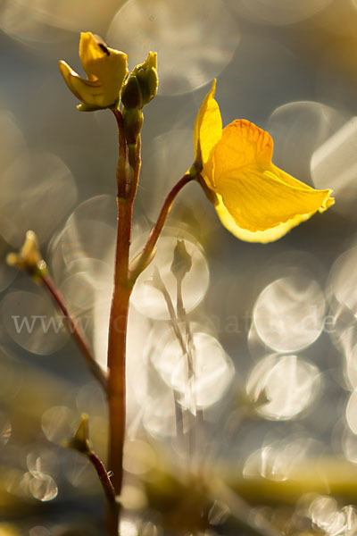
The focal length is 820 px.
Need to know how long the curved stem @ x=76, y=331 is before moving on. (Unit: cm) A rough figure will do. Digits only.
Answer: 1
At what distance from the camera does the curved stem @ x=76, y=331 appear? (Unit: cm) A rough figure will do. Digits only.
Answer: 7
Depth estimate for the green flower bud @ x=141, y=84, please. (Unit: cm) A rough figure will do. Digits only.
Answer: 7
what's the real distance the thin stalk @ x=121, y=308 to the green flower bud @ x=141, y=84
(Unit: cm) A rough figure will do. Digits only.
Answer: 2
